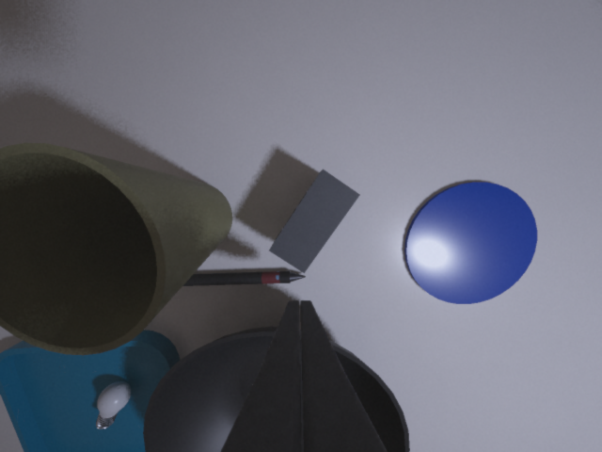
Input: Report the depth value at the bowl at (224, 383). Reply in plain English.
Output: Looks like 199 mm.
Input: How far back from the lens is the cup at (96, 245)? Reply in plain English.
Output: Roughly 122 mm from the viewpoint.
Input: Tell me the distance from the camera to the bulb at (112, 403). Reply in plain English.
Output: That's 187 mm.
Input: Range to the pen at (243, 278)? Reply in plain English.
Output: That's 177 mm.
